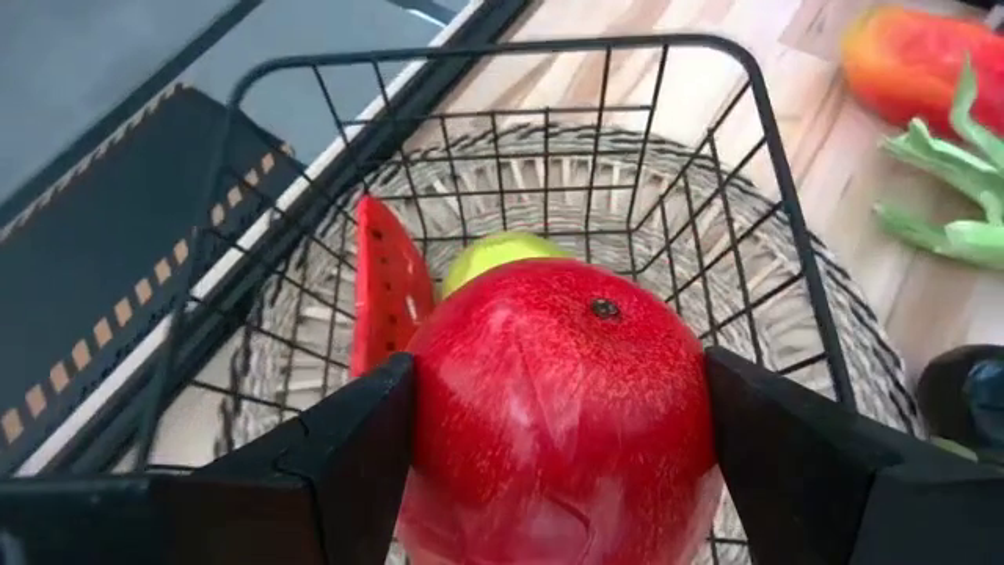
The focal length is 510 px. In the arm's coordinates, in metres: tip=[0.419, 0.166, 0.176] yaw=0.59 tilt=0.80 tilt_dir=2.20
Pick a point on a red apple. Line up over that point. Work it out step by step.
Red apple: at (559, 410)
Going straight down, the gripper lands at: (554, 375)
Error right in the image ≈ 0.000 m
Error up in the image ≈ -0.011 m
Image right, in the arm's axes = (cos(yaw), sin(yaw)) = (cos(0.59), sin(0.59)) = (0.831, 0.556)
Image up, in the arm's axes = (-sin(yaw), cos(yaw)) = (-0.556, 0.831)
Move = error right × image right + error up × image up = 0.000 × (0.831, 0.556) + (-0.011) × (-0.556, 0.831) = (0.006, -0.009) m
Goal = tip + move = (0.419, 0.166) + (0.006, -0.009) = (0.425, 0.157) m
Distance to move = √(0.006² + (-0.009)²) = 0.011 m
Lined up before the move (within 0.02 m)? 0.011 < 0.02, so yes
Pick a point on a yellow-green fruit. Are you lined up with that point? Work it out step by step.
Yellow-green fruit: at (501, 250)
Going straight down, the gripper lands at: (554, 375)
Error right in the image ≈ -0.017 m
Error up in the image ≈ 0.091 m
Image right, in the arm's axes = (cos(yaw), sin(yaw)) = (cos(0.59), sin(0.59)) = (0.831, 0.556)
Image up, in the arm's axes = (-sin(yaw), cos(yaw)) = (-0.556, 0.831)
Move = error right × image right + error up × image up = -0.017 × (0.831, 0.556) + 0.091 × (-0.556, 0.831) = (-0.065, 0.066) m
Goal = tip + move = (0.419, 0.166) + (-0.065, 0.066) = (0.354, 0.232) m
Distance to move = √((-0.065)² + 0.066²) = 0.093 m
Lined up (within 0.02 m)? 0.093 ≥ 0.02, so no
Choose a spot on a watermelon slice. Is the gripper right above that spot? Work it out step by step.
Watermelon slice: at (385, 291)
Going straight down, the gripper lands at: (554, 375)
Error right in the image ≈ -0.074 m
Error up in the image ≈ 0.075 m
Image right, in the arm's axes = (cos(yaw), sin(yaw)) = (cos(0.59), sin(0.59)) = (0.831, 0.556)
Image up, in the arm's axes = (-sin(yaw), cos(yaw)) = (-0.556, 0.831)
Move = error right × image right + error up × image up = -0.074 × (0.831, 0.556) + 0.075 × (-0.556, 0.831) = (-0.103, 0.021) m
Goal = tip + move = (0.419, 0.166) + (-0.103, 0.021) = (0.316, 0.187) m
Distance to move = √((-0.103)² + 0.021²) = 0.105 m
Lined up (within 0.02 m)? 0.105 ≥ 0.02, so no
